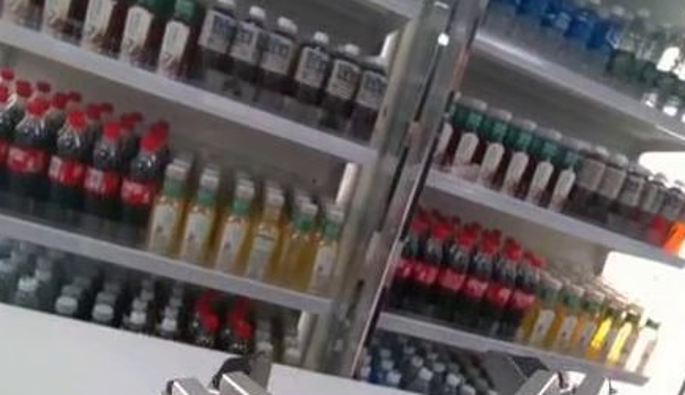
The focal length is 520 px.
[request] How far away does the spot at (445, 272) sit from the point where this was shot (cm)?
[reply] 129cm
[request] Does the camera see the spot at (116, 144) from a shorter distance than the spot at (408, 353)?
[reply] yes
[request] Could you estimate how far the spot at (149, 103) is from the camera (cm)?
[reply] 136cm
[request] Find the depth of the spot at (505, 291). In cm, please.
[reply] 132cm
[request] Compute the depth of the spot at (411, 157) in camera coordinates. In cm, please.
[reply] 108cm
[request] Estimate depth: the spot at (134, 256). In cm, please.
[reply] 108cm
[request] Work out how far the spot at (116, 144) is from the spot at (505, 291). In cm, please.
[reply] 98cm
